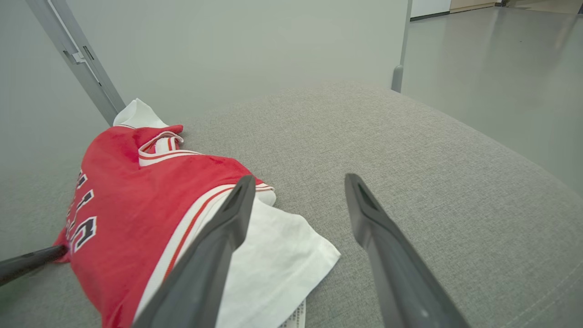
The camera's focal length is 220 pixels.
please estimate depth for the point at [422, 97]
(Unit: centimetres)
142.9 centimeters, roughly.
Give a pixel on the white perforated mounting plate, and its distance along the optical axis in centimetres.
The camera can't see the white perforated mounting plate from here.
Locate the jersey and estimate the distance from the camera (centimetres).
[137, 195], 18.9 centimeters
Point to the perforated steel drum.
The camera can't see the perforated steel drum from here.
